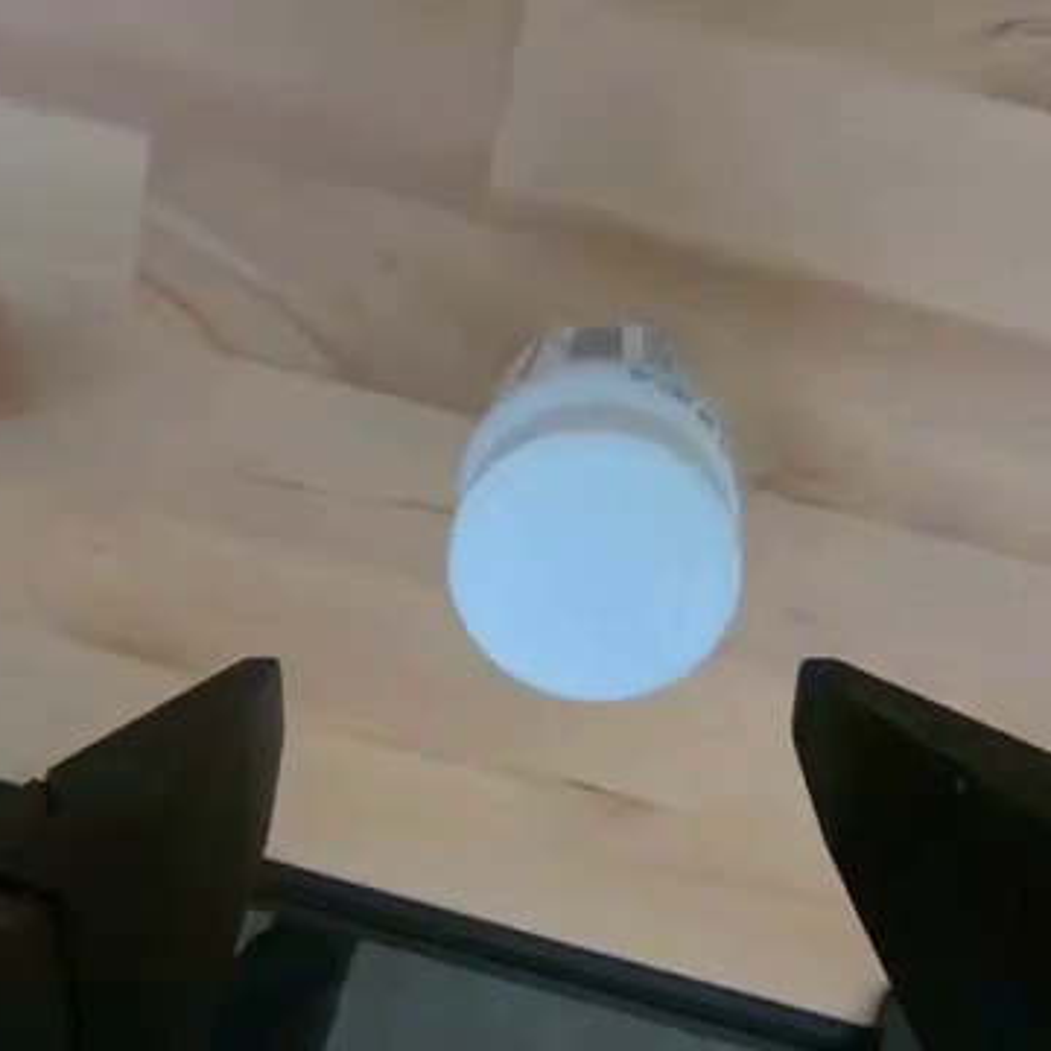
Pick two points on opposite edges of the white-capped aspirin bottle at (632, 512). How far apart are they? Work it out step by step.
Real size ≈ 4.2 cm
Edge pixels: (456, 512), (742, 512)
Apparent size = 742 - 456 = 286 px
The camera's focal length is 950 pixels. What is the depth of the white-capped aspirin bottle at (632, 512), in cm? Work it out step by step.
Distance from the camera = focal length * real size / apparent size = 950 * 4.2 / 286 = 14.0 cm
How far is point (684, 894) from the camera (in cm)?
26.9
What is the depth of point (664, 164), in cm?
20.4
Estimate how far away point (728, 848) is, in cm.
26.1
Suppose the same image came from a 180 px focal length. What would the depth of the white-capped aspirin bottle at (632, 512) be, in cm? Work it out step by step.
Distance from the camera = focal length * real size / apparent size = 180 * 4.2 / 286 = 2.6 cm
